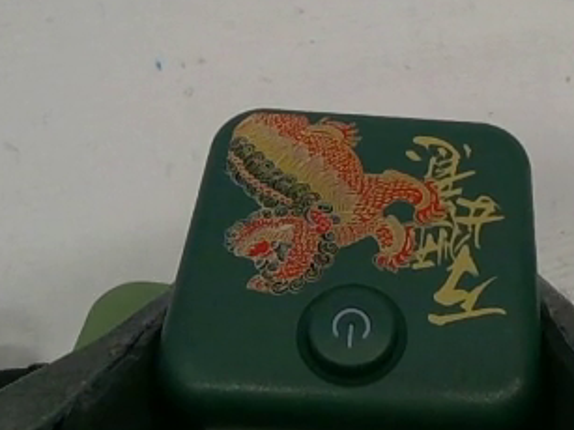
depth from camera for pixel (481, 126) 0.121 m
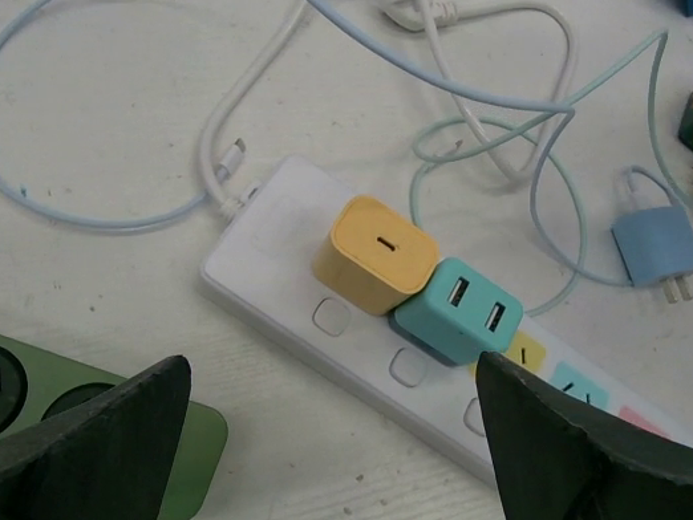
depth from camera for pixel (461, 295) 0.200 m
